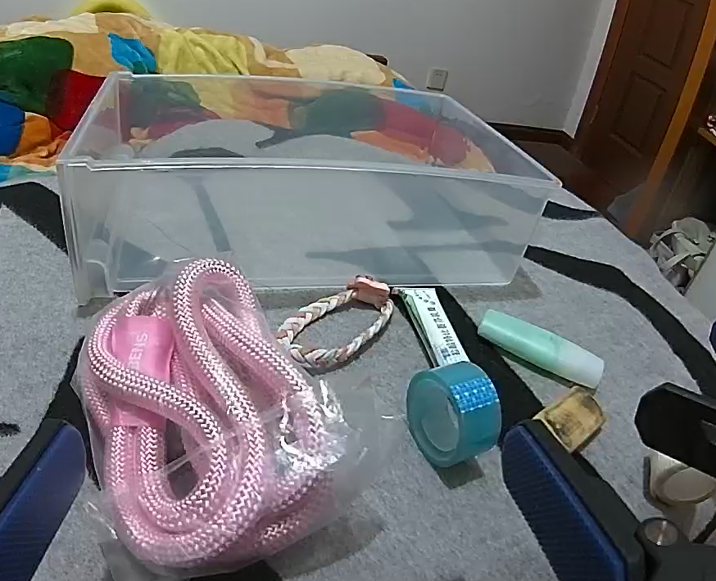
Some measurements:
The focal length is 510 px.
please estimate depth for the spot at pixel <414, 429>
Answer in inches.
roughly 7.7 inches
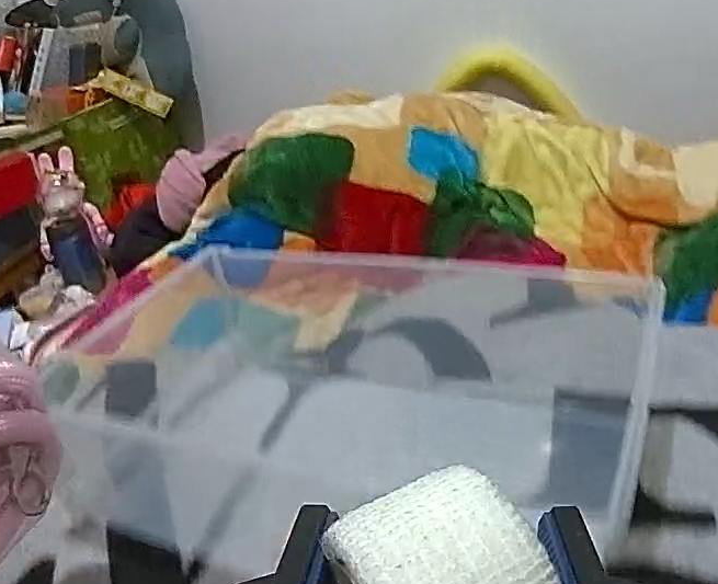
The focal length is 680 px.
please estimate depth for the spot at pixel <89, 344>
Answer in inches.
roughly 12.2 inches
